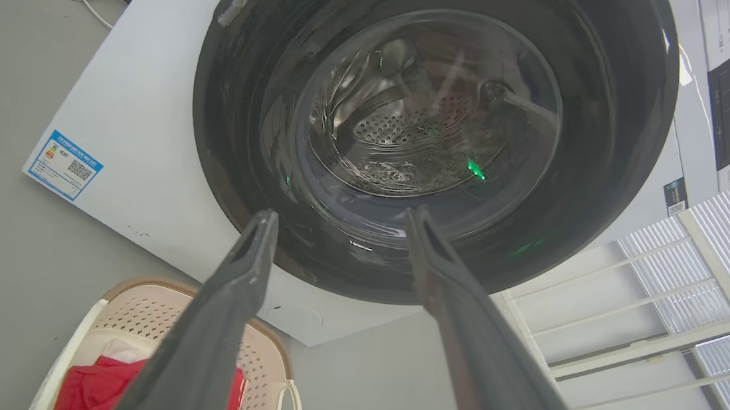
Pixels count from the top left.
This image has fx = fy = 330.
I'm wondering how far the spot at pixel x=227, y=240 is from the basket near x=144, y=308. 14.5 cm
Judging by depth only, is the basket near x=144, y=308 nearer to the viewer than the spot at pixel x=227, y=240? Yes
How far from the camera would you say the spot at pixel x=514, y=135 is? 41.0 cm
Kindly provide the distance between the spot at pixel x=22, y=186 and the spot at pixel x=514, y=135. 70.6 cm
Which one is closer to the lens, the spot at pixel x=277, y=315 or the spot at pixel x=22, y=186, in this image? The spot at pixel x=22, y=186
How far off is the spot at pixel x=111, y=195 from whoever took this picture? 45.3 cm
